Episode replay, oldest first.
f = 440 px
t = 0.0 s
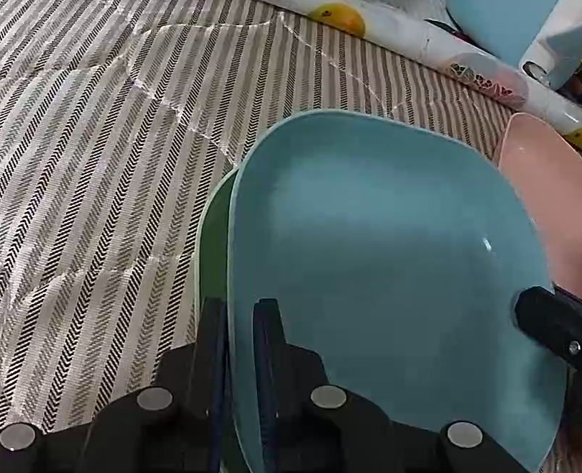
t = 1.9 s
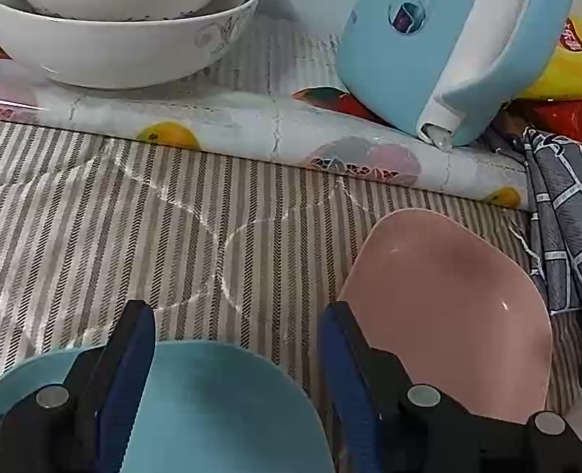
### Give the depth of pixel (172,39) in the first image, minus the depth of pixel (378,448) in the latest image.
5.6 inches

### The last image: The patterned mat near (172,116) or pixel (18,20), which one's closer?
Pixel (18,20)

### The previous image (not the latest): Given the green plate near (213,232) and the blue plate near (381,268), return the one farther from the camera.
The blue plate

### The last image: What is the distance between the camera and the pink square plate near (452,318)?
About 10.3 inches

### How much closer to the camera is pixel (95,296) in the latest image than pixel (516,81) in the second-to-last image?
3.7 inches

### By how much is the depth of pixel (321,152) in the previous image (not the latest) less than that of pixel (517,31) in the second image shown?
1.1 inches

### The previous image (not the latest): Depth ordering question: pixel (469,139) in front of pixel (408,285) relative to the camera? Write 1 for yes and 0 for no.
0

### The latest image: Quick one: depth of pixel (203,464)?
About 6.6 inches

